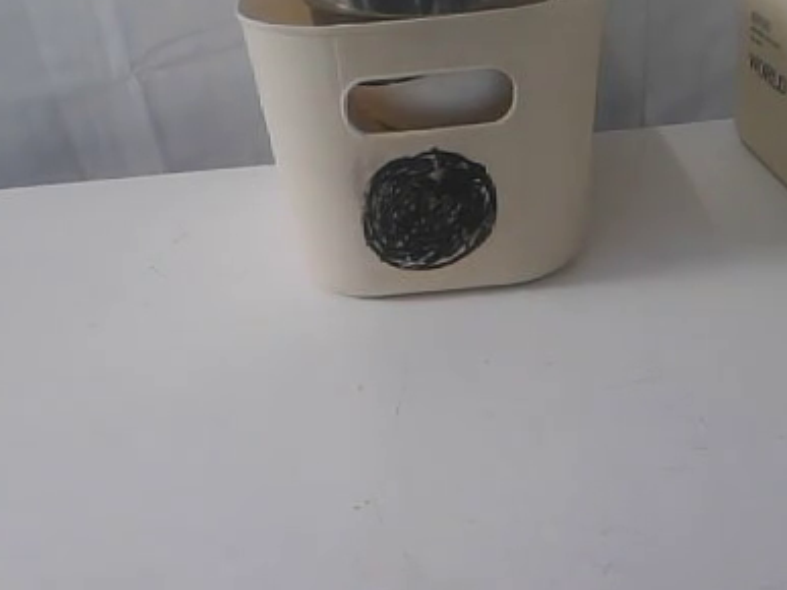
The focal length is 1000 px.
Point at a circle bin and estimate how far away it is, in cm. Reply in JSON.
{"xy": [419, 202], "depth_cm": 48.7}
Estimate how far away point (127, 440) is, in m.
0.445
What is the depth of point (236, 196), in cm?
67.0
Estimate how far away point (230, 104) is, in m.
0.754
